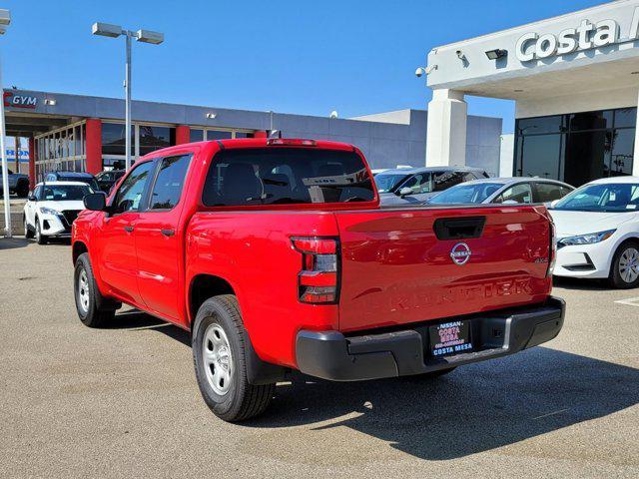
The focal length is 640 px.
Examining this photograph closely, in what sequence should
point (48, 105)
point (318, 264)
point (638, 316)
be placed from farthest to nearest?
point (48, 105) > point (638, 316) > point (318, 264)

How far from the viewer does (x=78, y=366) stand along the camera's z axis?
17.8 feet

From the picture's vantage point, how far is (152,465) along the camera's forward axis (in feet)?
11.6

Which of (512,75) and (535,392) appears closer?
(535,392)

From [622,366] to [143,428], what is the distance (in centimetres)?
397

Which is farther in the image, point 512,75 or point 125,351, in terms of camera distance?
point 512,75

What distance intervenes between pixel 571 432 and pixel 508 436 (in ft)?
1.39

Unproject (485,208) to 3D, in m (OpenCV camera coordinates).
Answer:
(1.03, -0.19, 3.95)

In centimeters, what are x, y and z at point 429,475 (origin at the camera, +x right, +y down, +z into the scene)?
(59, 126, 342)

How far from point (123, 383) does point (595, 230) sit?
22.8 feet

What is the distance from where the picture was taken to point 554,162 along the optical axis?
73.0 feet

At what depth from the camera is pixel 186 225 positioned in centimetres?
458

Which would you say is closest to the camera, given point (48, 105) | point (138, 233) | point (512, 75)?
point (138, 233)

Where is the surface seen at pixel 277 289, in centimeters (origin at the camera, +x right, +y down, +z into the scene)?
(-24, 28, 355)

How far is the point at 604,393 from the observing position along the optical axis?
15.6 feet

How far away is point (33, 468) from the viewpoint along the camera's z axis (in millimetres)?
3504

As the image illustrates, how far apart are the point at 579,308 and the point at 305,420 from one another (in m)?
4.89

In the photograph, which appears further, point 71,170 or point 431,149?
point 71,170

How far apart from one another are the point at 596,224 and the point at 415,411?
6014 mm

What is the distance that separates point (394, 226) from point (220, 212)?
1398mm

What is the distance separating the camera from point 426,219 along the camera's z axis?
3658 millimetres

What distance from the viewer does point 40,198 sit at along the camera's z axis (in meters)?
16.7

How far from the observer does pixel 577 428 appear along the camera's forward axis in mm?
4094
